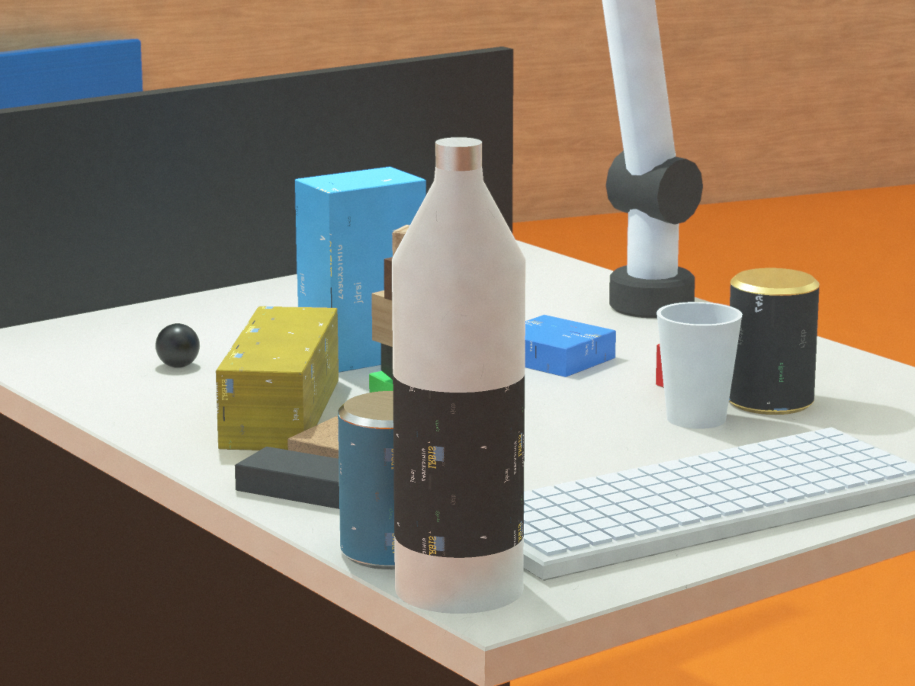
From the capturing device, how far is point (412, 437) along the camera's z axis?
5.011 feet

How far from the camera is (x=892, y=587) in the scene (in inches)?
123.92

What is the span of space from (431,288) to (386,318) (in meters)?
0.445

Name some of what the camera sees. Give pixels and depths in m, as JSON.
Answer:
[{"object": "keyboard", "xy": [705, 499], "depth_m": 1.708}]

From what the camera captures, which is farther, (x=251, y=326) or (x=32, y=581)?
(x=32, y=581)

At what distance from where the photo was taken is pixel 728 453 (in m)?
1.805

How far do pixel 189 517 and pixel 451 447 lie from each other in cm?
35.0

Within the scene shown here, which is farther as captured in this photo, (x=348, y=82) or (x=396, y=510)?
(x=348, y=82)

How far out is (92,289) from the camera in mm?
2249

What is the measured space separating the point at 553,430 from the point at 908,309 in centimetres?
267.3

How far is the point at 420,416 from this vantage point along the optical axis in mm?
1518

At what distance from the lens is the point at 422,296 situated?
1.494m

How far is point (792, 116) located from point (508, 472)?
391.6 centimetres

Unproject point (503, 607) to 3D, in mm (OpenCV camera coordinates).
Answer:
(31, 178, 1559)

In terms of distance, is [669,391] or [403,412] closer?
[403,412]

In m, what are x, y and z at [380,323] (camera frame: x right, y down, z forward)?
(-0.065, -0.016, 1.940)

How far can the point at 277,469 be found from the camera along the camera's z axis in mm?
1759

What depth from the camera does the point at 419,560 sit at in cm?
154.8
